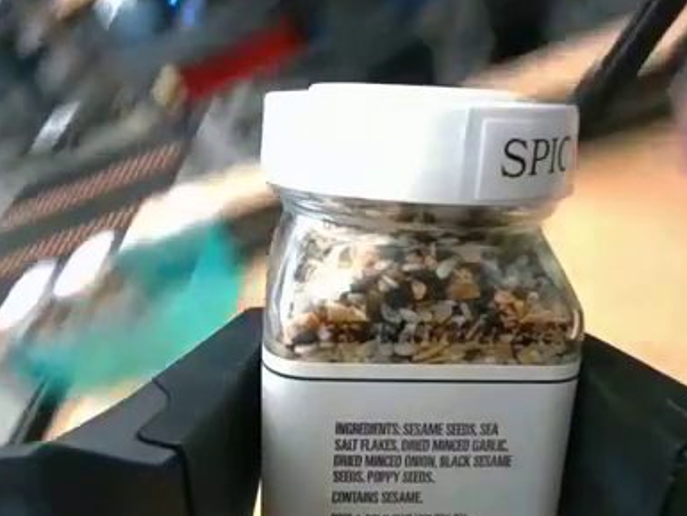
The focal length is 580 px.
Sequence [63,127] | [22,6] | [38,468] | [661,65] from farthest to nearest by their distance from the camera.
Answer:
[63,127] → [22,6] → [661,65] → [38,468]

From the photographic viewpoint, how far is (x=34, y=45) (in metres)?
3.783

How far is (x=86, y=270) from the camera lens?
0.463 meters

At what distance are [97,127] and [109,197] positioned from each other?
1.372m

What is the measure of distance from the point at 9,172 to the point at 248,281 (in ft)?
14.594

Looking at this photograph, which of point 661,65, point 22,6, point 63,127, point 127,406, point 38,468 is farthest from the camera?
point 63,127

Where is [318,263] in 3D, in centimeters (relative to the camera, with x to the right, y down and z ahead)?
(-0.3, 0.1, 7.8)

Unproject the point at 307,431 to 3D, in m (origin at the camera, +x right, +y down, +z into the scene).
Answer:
(-0.005, 0.023, 0.077)

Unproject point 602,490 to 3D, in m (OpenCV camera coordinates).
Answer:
(0.033, 0.030, 0.074)

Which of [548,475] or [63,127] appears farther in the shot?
[63,127]

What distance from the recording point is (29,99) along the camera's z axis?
3976mm

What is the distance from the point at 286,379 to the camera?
0.076 m

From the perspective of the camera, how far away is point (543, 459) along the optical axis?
0.256 ft

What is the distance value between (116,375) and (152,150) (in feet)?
10.097

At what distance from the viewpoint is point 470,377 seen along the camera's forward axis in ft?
0.248

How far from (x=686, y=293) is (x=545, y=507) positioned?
1.053ft

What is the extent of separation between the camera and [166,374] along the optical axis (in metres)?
0.077

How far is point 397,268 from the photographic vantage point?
75mm

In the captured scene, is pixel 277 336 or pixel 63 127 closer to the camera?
pixel 277 336

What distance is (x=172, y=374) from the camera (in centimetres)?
7.7

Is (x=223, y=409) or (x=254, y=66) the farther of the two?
(x=254, y=66)

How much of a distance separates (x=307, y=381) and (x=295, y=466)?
1.3 centimetres
